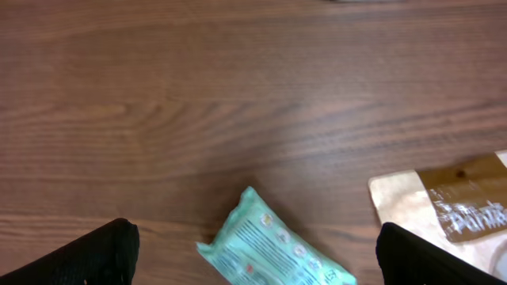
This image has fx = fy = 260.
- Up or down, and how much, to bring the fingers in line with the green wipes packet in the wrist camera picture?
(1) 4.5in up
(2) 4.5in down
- 2
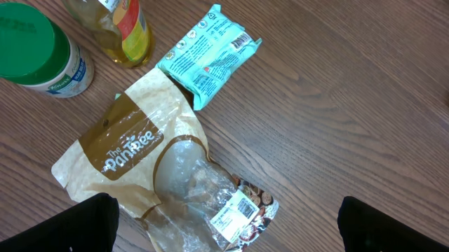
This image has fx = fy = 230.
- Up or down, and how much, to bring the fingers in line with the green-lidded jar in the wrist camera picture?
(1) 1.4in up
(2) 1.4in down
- 1
